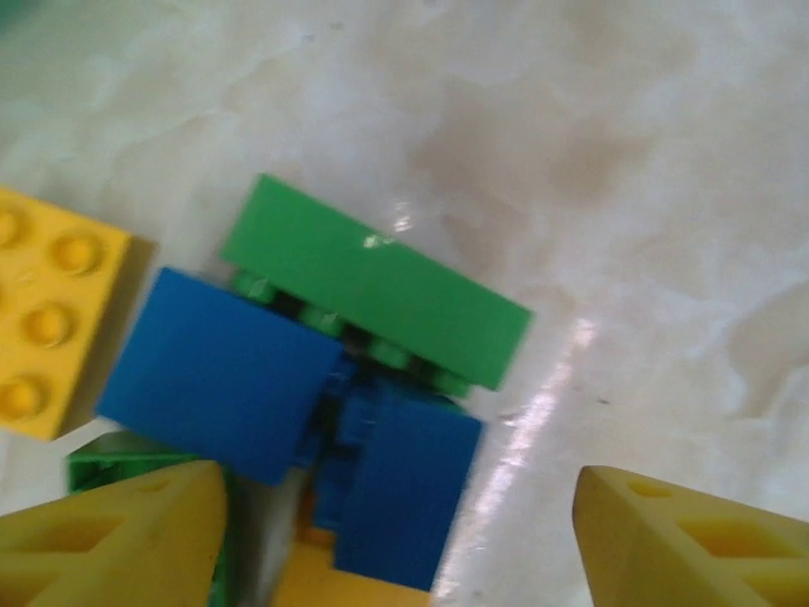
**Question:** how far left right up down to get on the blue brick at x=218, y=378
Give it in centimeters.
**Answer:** 3.6 cm left and 1.7 cm up should do it.

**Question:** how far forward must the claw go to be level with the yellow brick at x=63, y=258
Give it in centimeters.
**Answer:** 2.8 cm from the fingertips.

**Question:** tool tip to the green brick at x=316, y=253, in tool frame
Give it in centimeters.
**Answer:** Roughly 1.7 cm left, 3.8 cm up and 2.5 cm forward.

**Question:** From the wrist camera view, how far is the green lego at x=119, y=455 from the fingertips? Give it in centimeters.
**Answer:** It measures 5.8 cm.

